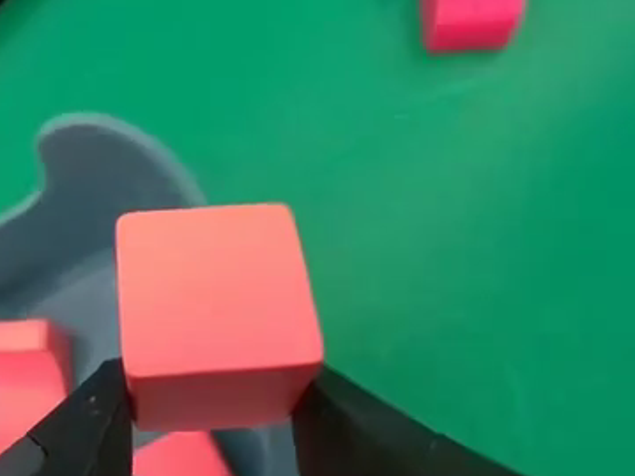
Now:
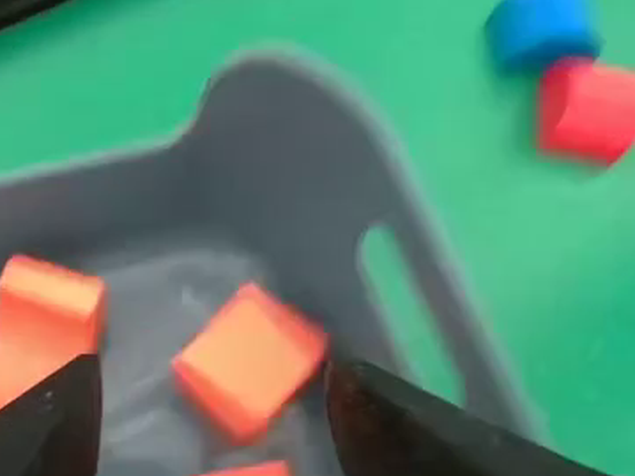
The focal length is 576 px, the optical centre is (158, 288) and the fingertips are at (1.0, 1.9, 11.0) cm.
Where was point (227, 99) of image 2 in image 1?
[58, 159]
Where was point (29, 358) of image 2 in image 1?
[20, 390]
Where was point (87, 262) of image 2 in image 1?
[31, 295]
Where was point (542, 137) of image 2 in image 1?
[427, 35]
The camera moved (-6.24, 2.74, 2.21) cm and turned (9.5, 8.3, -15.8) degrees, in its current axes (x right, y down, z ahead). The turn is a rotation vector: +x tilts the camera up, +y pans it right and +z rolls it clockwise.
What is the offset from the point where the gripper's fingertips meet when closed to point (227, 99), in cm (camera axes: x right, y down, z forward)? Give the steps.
Match in image 1: (58, 159)
Lens distortion: small
With the camera's turn undone = (58, 159) rotated by (-9.5, -8.3, 15.8) degrees = (1, 219)
Shift in x = 1 - 227 = -226 px
Pixels from centre = 1 - 158 = -157 px
Depth = (focal length · move right - pixels from centre · move ahead) / shift = (576 · (-6.24) - (-157) · 2.21) / (-226) = (-3594.24 - (-346.97)) / (-226) = -3247.27 / (-226) = 14.4 cm
Right of the camera = (x - centre x) · depth / focal length = (227 - 158) · 14.4 / 576 = 1.7 cm
Down from the camera = (y - centre y) · depth / focal length = (99 - 288) · 14.4 / 576 = -4.7 cm
Offset = (right, down, depth) - fingertips = (1.7, -4.7, 14.4) - (1.0, 1.9, 11.0) = (0.7, -6.6, 3.4) cm
Would the fingertips close on that exact spot? no
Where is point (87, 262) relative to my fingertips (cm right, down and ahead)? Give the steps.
Match in image 1: (31, 295)
Lens distortion: small
With the camera's turn undone = (31, 295) rotated by (-9.5, -8.3, 15.8) degrees = (-72, 344)
Shift in x = -72 - 87 = -159 px
Pixels from centre = -72 - 158 = -230 px
Depth = (focal length · move right - pixels from centre · move ahead) / shift = (576 · (-6.24) - (-230) · 2.21) / (-159) = (-3594.24 - (-508.3)) / (-159) = -3085.94 / (-159) = 19.4 cm
Right of the camera = (x - centre x) · depth / focal length = (87 - 158) · 19.4 / 576 = -2.4 cm
Down from the camera = (y - centre y) · depth / focal length = (262 - 288) · 19.4 / 576 = -0.9 cm
Offset = (right, down, depth) - fingertips = (-2.4, -0.9, 19.4) - (1.0, 1.9, 11.0) = (-3.4, -2.8, 8.4) cm
Would the fingertips close on that exact spot? no
